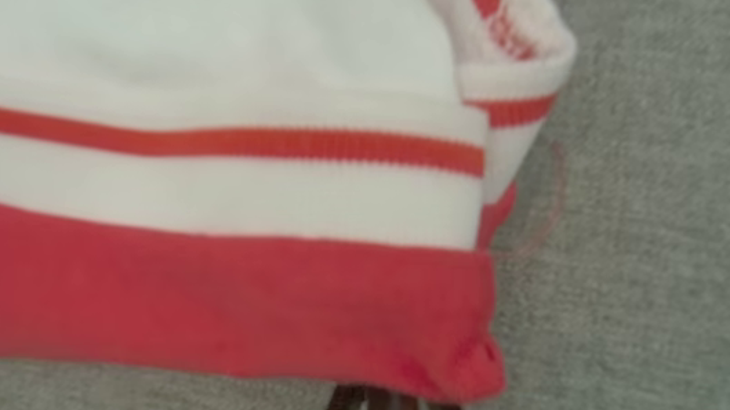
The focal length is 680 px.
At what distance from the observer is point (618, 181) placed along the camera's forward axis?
0.345 feet

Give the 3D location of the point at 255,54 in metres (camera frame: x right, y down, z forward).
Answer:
(-0.015, -0.020, 0.099)

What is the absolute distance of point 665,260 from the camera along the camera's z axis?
0.333 feet

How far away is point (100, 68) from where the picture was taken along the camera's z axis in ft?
0.33

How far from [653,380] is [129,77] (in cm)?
8.8

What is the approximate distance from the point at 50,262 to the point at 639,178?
0.09 metres

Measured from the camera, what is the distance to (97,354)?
100mm

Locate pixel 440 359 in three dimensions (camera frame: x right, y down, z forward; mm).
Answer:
(10, 19, 83)

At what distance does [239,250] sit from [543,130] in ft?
0.17

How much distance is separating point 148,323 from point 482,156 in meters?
0.05

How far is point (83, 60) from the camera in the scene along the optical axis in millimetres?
102

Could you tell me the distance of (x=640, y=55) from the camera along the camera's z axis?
4.31 inches

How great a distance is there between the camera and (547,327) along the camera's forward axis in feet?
0.34

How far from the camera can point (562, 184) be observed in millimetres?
107

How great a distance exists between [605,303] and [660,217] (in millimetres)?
15

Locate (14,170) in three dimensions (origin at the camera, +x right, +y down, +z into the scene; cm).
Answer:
(-5.1, -0.5, 10.1)

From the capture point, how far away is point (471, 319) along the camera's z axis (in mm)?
83
